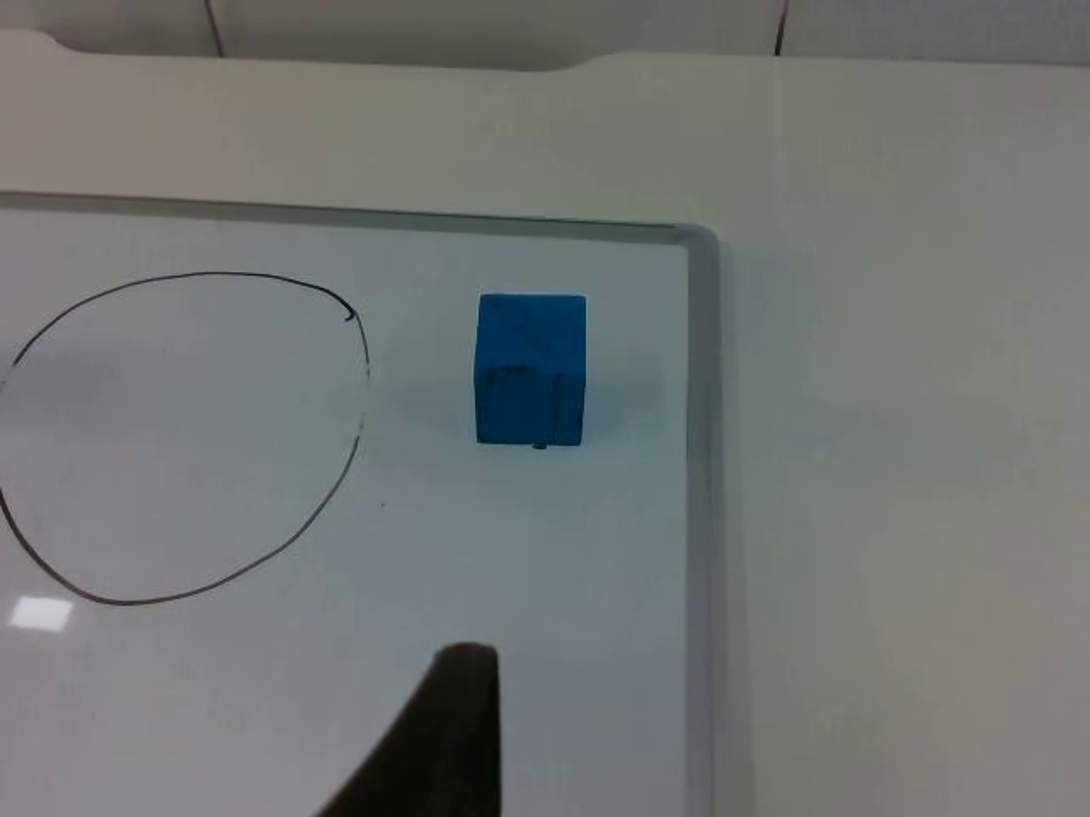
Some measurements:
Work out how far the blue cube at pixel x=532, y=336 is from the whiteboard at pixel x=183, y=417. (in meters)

0.175 meters

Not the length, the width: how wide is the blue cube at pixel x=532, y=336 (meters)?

0.048 meters

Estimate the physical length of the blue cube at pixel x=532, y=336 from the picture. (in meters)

0.068 meters

